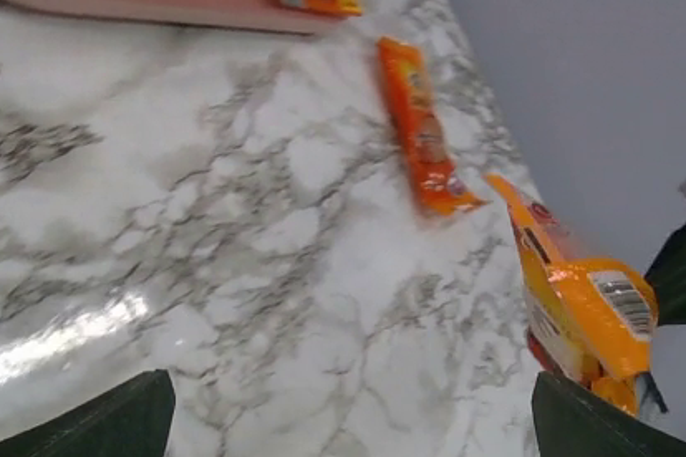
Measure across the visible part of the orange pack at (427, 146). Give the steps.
Physical size ≈ 17.0 cm
Edge pixels: (381, 39), (455, 210)
Size in pixels = √((455 - 381)² + (210 - 39)²) = 186 px
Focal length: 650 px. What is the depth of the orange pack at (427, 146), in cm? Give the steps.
Distance from the camera = focal length · physical size / size in pixels = 650 · 17.0 / 186 = 59.4 cm
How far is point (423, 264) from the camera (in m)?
0.557
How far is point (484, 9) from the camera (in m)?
0.808
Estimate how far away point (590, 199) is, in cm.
82.3
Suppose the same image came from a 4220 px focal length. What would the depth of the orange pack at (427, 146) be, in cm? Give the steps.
Distance from the camera = focal length · physical size / size in pixels = 4220 · 17.0 / 186 = 385.7 cm
